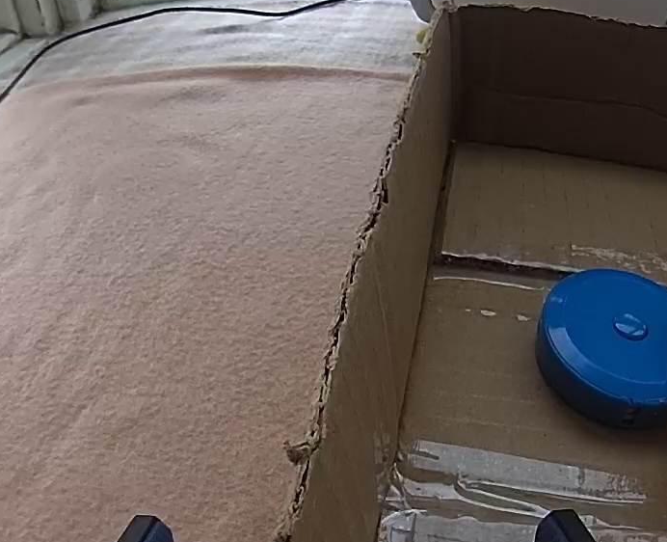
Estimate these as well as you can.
Operator: The spot at pixel (552, 137) is how far from the camera? (Unit: mm) Just the number.
Robot: 229
Operator: Point to a cardboard box. It may not be in the frame, in which case answer NOT_FOUND.
Robot: (347, 351)
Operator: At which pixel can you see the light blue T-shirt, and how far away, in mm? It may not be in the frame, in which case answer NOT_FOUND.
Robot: NOT_FOUND
Operator: What's the z-distance of the spot at pixel (416, 262) from the camera? (Unit: mm) Just the number.
Robot: 157
Operator: Give the pixel coordinates of a blue round case. It may not be in the frame, in which case answer NOT_FOUND.
Robot: (615, 345)
